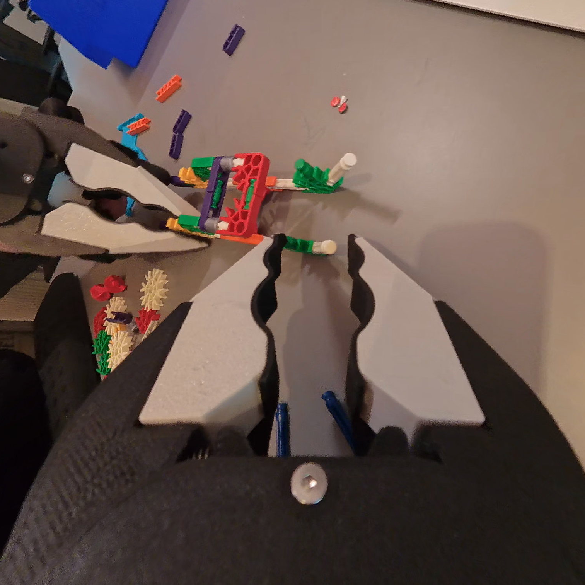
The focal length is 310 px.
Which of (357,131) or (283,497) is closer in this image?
(283,497)

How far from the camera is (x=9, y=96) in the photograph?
5.645 feet

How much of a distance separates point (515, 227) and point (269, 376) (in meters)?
0.12

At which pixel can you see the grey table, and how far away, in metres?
(464, 157), 0.132 metres

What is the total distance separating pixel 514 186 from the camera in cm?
12.0

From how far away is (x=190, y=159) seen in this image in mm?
282

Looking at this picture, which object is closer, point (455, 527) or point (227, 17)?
point (455, 527)

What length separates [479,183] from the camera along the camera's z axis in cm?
12.8

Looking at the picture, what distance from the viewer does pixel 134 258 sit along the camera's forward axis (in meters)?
0.32

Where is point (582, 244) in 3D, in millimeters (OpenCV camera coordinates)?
(106, -18, 105)

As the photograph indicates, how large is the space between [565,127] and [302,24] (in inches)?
7.44

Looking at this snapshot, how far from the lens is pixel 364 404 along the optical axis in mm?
74

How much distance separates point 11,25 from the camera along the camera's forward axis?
3.91m

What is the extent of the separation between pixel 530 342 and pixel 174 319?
12.5cm

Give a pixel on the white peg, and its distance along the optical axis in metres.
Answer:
(326, 247), 0.160 metres

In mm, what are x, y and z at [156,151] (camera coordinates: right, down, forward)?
(-140, -148, 324)

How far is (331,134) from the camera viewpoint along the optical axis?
18.2 cm

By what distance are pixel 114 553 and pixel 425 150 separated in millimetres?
169

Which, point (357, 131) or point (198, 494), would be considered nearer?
point (198, 494)
